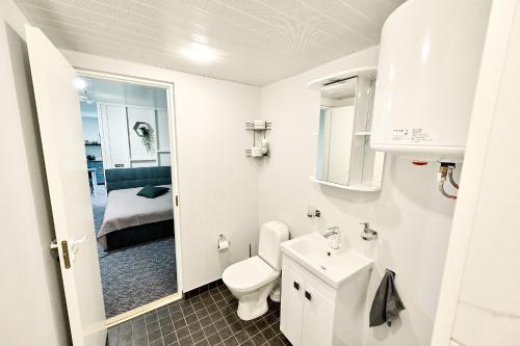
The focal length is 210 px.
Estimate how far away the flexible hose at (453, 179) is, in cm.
93.5
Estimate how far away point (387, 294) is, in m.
1.314
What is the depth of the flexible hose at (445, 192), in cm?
95.4
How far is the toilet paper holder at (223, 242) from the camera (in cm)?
236.1
